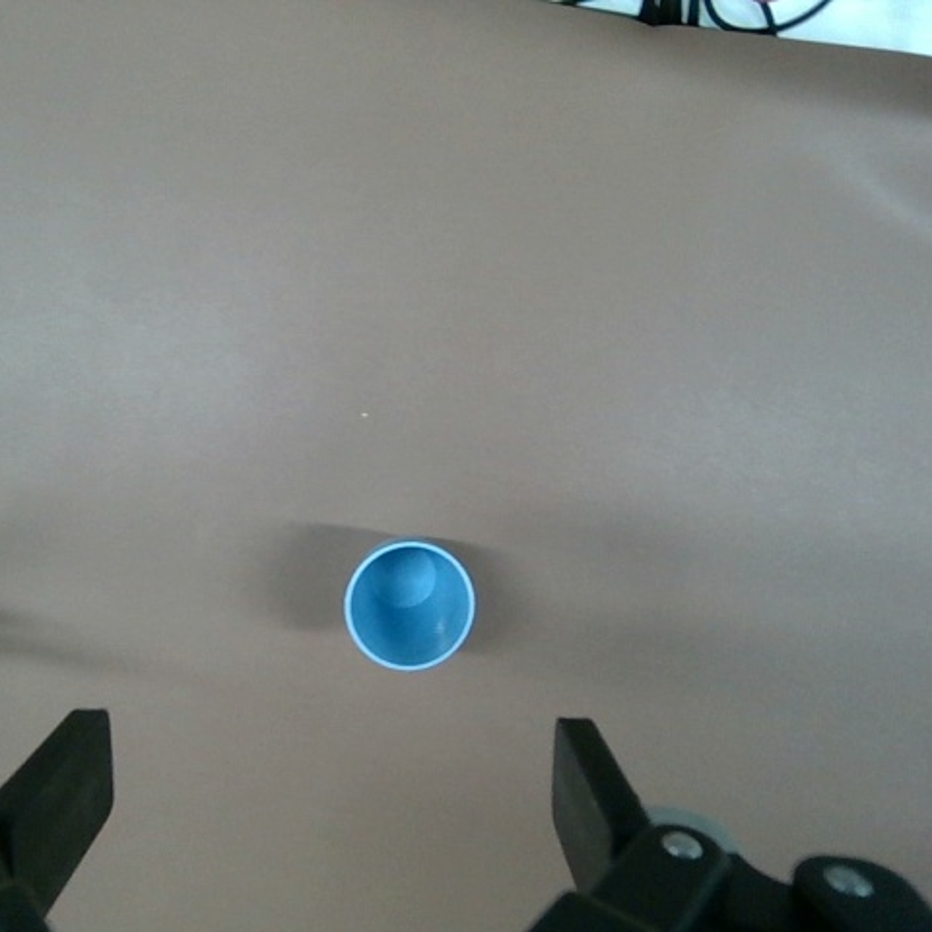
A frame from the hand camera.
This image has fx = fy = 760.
How distant is the light-blue cup from the gripper fingertips?
396mm
